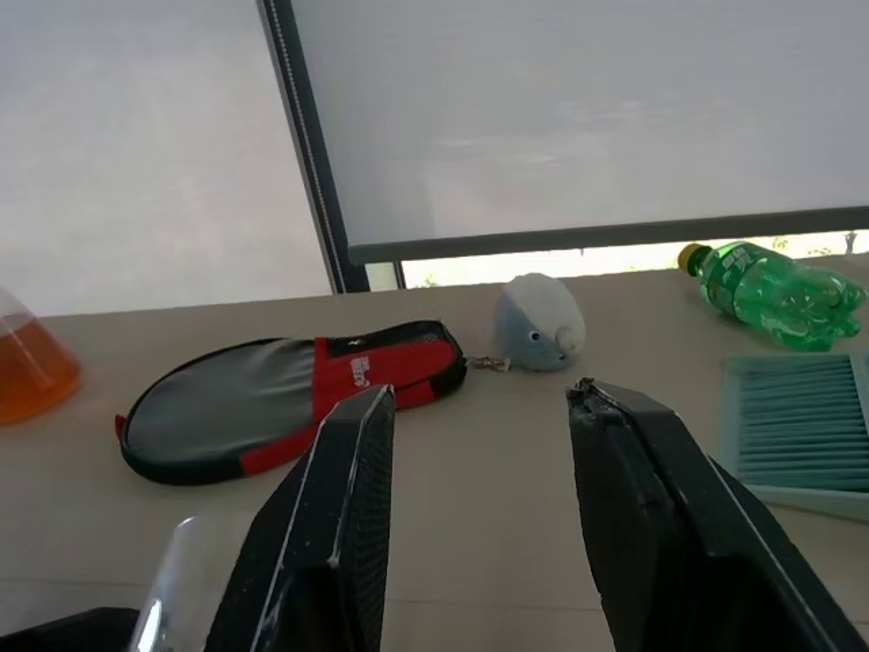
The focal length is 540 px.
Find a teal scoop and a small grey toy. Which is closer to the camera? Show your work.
Teal scoop: at (800, 435), depth ≈ 31.1 cm
Small grey toy: at (539, 321), depth ≈ 40.1 cm
Compare the depths: 31.1 < 40.1
Answer: teal scoop
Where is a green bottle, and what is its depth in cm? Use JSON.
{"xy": [774, 290], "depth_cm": 40.5}
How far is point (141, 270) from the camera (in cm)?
90.4
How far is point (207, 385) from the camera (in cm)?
45.5
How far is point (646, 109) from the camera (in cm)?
62.8
